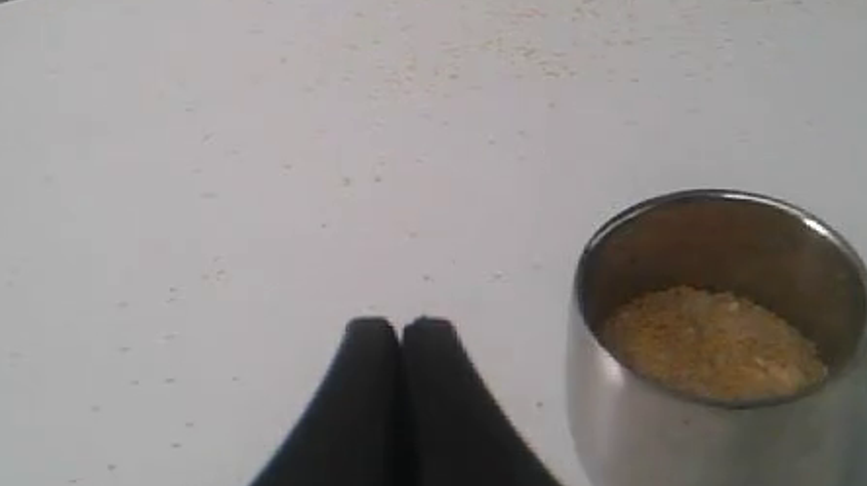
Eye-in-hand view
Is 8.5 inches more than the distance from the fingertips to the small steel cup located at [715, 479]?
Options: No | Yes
Yes

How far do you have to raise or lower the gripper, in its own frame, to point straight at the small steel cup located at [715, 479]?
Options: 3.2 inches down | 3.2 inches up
3.2 inches down

